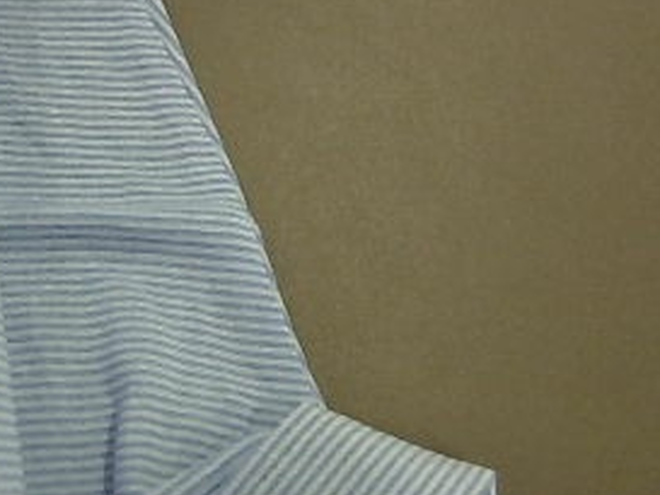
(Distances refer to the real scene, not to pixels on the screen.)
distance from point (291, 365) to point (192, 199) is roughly 43 mm
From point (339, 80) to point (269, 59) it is 18 mm.
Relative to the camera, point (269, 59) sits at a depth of 271 mm.
